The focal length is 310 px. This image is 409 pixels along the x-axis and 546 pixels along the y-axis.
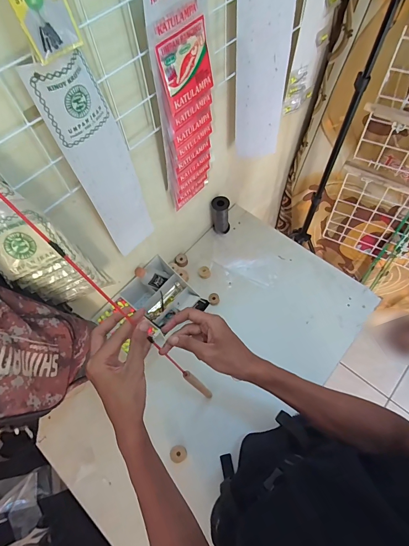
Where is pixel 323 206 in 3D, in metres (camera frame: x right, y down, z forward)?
(0.455, -0.256, 1.195)

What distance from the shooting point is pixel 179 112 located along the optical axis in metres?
0.498

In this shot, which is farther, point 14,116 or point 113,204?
point 113,204

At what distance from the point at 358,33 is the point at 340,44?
0.050 m

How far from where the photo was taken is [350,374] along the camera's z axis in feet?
4.329

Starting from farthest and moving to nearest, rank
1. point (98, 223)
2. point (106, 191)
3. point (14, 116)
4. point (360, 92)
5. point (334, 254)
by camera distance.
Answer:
point (334, 254)
point (360, 92)
point (98, 223)
point (106, 191)
point (14, 116)

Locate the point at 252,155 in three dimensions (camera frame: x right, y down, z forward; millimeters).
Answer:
(115, -282, 752)

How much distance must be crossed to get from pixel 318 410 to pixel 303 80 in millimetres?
737

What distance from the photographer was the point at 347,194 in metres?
1.083

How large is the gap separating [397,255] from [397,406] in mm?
675

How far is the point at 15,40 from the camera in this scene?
31.4cm

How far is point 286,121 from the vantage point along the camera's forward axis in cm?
94.8

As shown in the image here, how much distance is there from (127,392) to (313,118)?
0.951 m

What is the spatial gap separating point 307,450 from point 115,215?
1.623 feet

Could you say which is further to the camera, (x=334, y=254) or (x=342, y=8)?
(x=334, y=254)

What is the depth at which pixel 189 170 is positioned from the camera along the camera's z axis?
0.636m

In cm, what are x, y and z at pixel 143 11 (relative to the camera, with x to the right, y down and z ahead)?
(-7.3, -31.6, 37.7)

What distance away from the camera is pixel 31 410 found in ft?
1.361

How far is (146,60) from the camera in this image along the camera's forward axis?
0.425 metres

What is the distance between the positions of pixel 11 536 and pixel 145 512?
1.545ft

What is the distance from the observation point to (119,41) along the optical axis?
40.5 centimetres

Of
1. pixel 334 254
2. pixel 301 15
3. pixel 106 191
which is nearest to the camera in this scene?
pixel 106 191

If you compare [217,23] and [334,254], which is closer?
[217,23]
